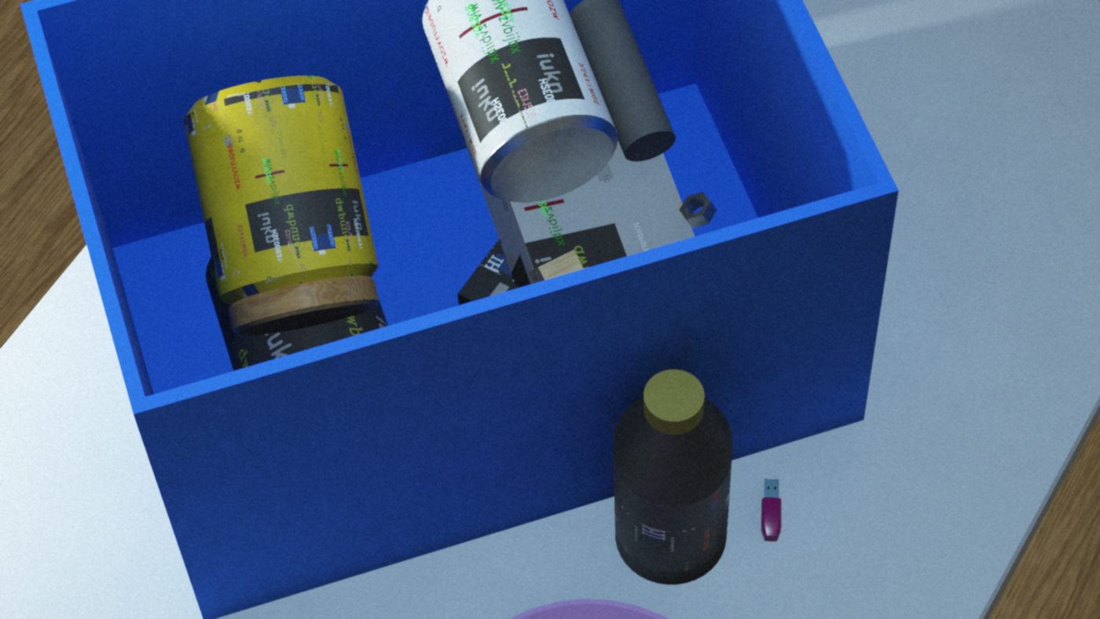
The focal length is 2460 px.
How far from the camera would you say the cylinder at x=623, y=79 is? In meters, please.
1.31 meters.
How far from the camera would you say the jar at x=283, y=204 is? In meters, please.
1.24 meters.
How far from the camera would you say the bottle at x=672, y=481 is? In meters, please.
1.23 meters.
